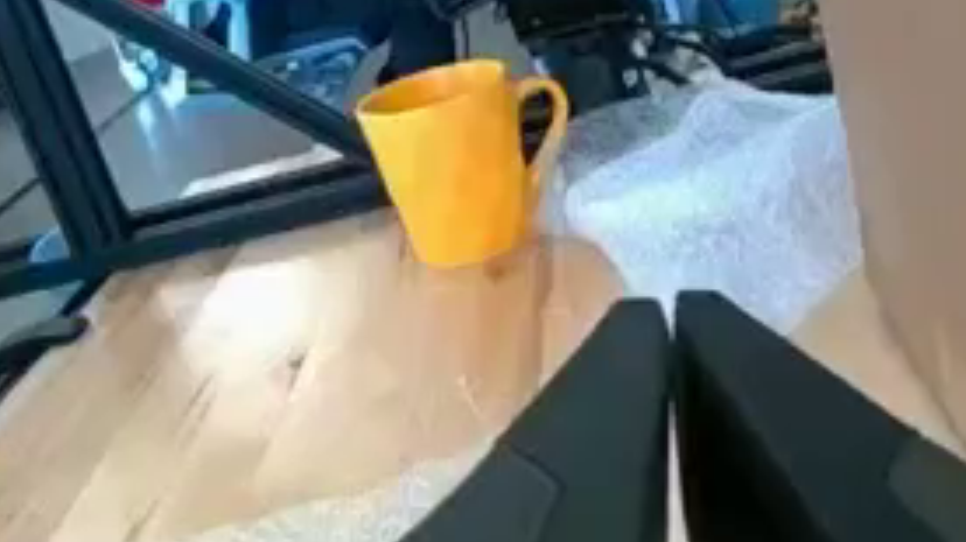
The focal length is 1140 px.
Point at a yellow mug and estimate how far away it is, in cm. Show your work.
Pixel: (439, 117)
Endpoints: (446, 68), (517, 246)
Size in the image = sqrt((517 - 446)^2 + (246 - 68)^2) = 192 px
True size: about 10.9 cm
Distance from the camera = focal length * true size / size in the image = 1140 * 10.9 / 192 = 64.7 cm
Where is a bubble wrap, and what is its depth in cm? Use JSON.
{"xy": [694, 183], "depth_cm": 60.8}
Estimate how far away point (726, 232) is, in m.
0.565
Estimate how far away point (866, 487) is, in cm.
6.8
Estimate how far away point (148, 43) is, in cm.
72.1
